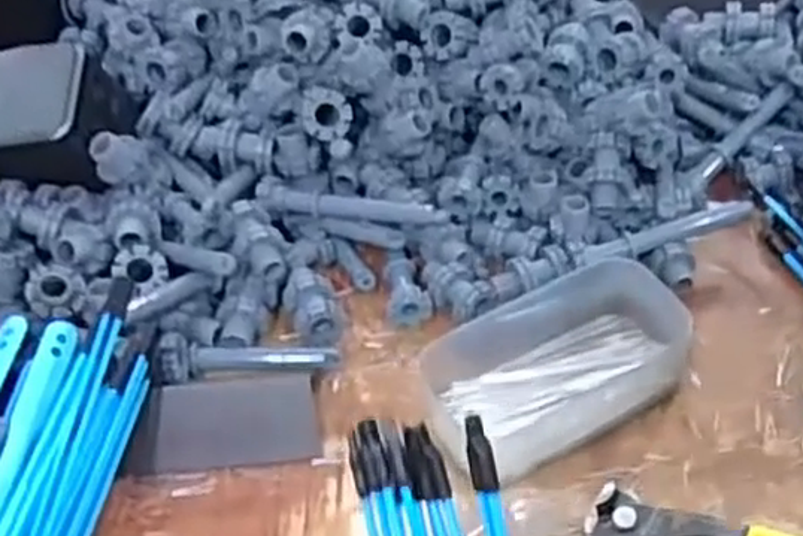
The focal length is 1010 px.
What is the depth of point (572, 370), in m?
0.44
